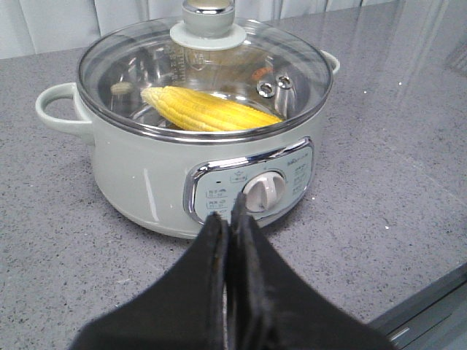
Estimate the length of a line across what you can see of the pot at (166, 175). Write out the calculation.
Real span ~ 24.1 cm
Edge pixels: (81, 57), (310, 180)
Span in pixels = sqrt((310 - 81)**2 + (180 - 57)**2) = 260 px
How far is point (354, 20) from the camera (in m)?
0.848
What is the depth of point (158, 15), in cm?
70.8
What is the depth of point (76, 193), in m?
0.394
